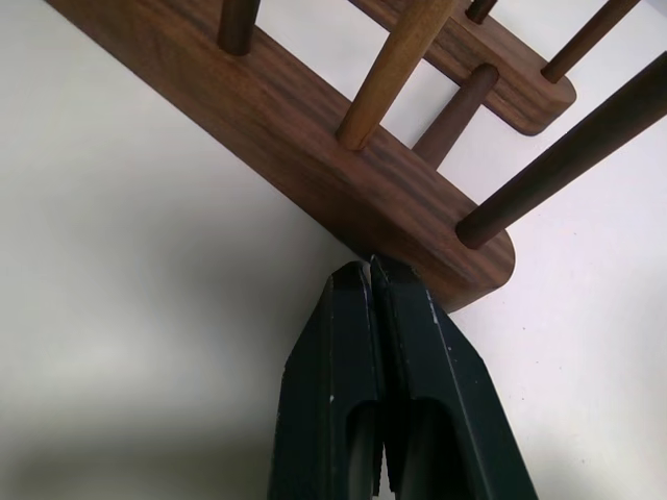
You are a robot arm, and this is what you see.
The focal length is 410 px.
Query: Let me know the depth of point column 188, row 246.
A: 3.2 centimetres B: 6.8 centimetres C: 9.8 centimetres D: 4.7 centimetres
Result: C
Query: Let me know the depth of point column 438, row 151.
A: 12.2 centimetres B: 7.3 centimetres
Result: A
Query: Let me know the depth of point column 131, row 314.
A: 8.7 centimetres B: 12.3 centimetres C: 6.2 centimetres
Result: A
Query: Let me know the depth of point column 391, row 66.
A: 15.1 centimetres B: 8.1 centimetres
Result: B
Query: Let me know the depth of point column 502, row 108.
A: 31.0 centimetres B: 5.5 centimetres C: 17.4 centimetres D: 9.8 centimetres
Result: C
